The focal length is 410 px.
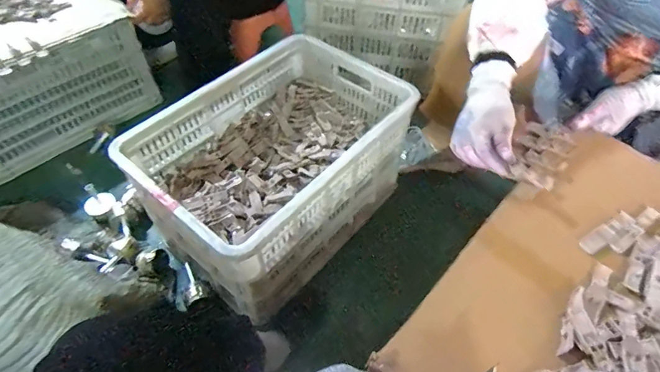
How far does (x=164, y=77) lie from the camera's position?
1352mm

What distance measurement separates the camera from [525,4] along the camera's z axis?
2.345 feet

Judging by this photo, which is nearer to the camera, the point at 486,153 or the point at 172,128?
the point at 486,153

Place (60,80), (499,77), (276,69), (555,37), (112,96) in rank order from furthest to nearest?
(112,96), (60,80), (276,69), (555,37), (499,77)

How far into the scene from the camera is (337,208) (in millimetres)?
875

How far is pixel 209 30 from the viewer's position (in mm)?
1335

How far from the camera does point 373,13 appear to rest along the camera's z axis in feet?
3.873

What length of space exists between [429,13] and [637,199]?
2.431 ft

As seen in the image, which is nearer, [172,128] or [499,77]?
[499,77]

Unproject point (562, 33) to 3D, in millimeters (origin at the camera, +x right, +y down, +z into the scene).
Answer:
(472, -308, 828)

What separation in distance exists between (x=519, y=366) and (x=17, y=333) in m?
0.803

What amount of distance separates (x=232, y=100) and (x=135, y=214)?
0.398 meters

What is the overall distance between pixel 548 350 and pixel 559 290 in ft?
0.276

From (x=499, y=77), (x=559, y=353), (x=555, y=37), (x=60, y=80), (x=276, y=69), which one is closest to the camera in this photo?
(x=559, y=353)

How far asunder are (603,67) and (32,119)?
1.400 meters

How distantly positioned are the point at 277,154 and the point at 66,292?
20.85 inches

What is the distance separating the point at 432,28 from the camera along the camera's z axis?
1189 mm

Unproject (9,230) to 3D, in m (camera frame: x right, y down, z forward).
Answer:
(-0.675, 0.094, 0.860)

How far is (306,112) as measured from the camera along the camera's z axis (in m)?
1.042

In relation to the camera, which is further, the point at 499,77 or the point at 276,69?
the point at 276,69

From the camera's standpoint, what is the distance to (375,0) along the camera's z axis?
1158 millimetres

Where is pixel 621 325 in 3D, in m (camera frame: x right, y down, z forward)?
(0.362, 0.174, 0.508)

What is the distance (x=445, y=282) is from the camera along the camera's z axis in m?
0.542
